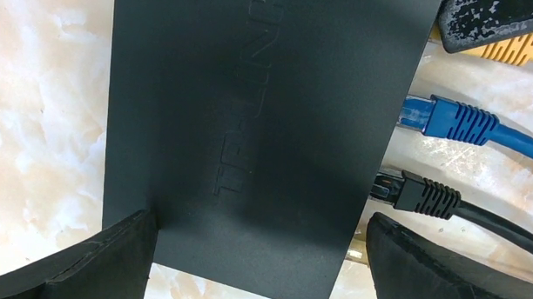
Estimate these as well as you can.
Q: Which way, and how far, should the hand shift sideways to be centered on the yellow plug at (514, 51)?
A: right 79 millimeters
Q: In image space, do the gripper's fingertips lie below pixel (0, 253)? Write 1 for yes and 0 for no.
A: 0
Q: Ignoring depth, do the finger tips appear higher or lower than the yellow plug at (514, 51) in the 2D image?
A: lower
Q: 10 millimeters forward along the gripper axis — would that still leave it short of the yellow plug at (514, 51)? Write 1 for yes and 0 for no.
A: 1
